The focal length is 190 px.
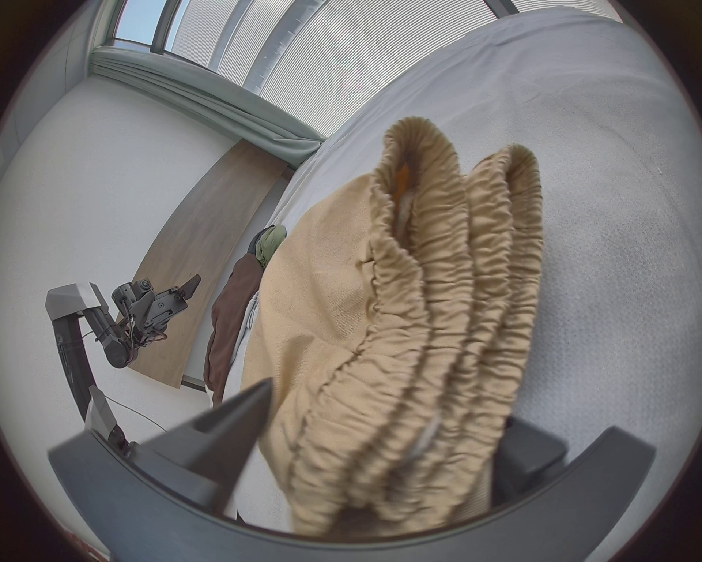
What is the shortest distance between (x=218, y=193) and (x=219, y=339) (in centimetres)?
90.5

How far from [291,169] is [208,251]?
2.725 ft

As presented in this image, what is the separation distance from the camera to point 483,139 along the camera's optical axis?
0.101 m

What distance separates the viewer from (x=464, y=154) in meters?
0.112

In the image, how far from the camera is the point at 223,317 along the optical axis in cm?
42.0

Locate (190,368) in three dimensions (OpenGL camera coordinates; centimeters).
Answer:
(-74.0, -40.0, -66.6)

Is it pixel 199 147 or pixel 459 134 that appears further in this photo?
pixel 199 147

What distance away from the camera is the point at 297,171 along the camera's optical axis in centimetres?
108.1

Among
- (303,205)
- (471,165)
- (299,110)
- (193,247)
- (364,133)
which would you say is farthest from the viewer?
(299,110)

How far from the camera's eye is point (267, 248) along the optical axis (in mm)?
418

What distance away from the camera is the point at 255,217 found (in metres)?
1.005

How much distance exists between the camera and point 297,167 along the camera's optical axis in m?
1.177

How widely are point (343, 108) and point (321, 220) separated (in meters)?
1.208

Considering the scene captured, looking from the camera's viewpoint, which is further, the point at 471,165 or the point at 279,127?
the point at 279,127

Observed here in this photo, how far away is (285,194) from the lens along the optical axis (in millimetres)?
940

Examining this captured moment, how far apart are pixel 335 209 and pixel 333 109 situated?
1219mm

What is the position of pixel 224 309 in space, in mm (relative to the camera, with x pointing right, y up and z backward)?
(-322, -71, -429)

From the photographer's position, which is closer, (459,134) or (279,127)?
(459,134)

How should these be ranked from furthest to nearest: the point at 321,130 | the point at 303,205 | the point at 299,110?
the point at 321,130 > the point at 299,110 > the point at 303,205

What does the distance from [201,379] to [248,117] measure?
1478mm

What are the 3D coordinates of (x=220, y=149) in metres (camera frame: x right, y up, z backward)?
(-0.852, 0.868, -0.936)

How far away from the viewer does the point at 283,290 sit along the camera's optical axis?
144 millimetres

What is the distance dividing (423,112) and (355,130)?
1.181ft
